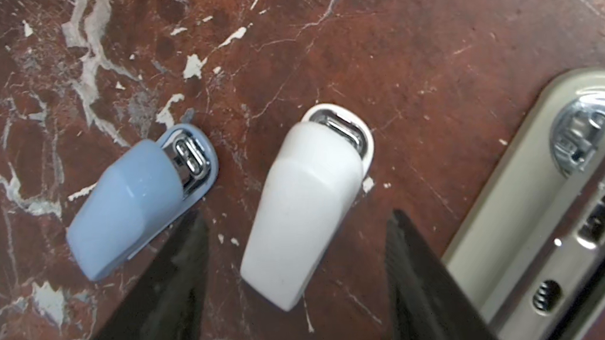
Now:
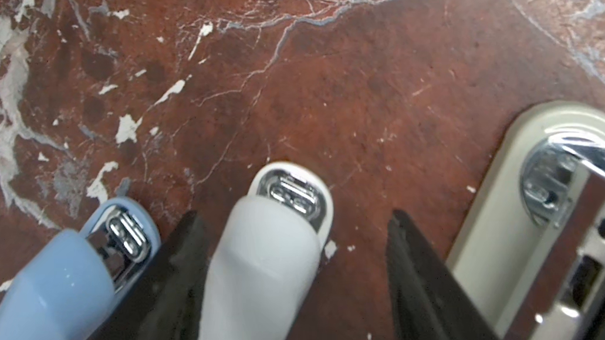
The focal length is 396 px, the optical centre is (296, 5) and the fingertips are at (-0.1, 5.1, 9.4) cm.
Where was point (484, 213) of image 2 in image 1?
[513, 164]
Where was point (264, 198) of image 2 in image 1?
[317, 123]
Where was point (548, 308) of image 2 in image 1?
[566, 235]
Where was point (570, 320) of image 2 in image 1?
[586, 251]
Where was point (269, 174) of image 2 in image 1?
[317, 113]
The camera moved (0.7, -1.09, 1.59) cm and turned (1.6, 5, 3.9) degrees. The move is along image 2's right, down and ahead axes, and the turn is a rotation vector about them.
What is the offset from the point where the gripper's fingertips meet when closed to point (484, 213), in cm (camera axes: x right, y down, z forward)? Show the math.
In image 1: (513, 164)
Lens distortion: small
Without the rotation = (513, 164) rotated by (-1.6, -5, -3.9) degrees = (482, 156)
Shift in y = 156 - 213 = -57 px
Pixels from centre = 156 - 5 = 151 px
Depth = (focal length * move down - pixels from centre * move ahead) / shift = (396 * (-1.09) - 151 * 1.59) / (-57) = (-431.64 - 240.09) / (-57) = -671.73 / (-57) = 11.8 cm
Right of the camera ~ 5.6 cm
Down from the camera ~ 5.8 cm
Offset = (right, down, depth) - fingertips = (5.6, 5.8, 11.8) - (-0.1, 5.1, 9.4) = (5.7, 0.7, 2.4) cm
Between the fingers? no
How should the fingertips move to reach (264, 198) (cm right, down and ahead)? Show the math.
In image 1: (317, 123)
Lens distortion: small
Without the rotation = (317, 123) rotated by (-1.6, -5, -3.9) degrees = (291, 134)
Shift in y = 134 - 198 = -64 px
Pixels from centre = 134 - 5 = 129 px
Depth = (focal length * move down - pixels from centre * move ahead) / shift = (396 * (-1.09) - 129 * 1.59) / (-64) = (-431.64 - 205.11) / (-64) = -636.75 / (-64) = 9.9 cm
Right of the camera ~ -0.8 cm
Down from the camera ~ 4.5 cm
Offset = (right, down, depth) - fingertips = (-0.8, 4.5, 9.9) - (-0.1, 5.1, 9.4) = (-0.7, -0.6, 0.5) cm
Between the fingers? maybe
